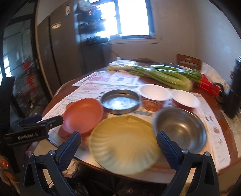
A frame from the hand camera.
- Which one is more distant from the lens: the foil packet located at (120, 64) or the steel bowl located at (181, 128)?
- the foil packet
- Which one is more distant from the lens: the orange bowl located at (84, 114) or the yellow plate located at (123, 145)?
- the orange bowl
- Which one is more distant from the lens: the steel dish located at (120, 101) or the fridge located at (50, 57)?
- the fridge
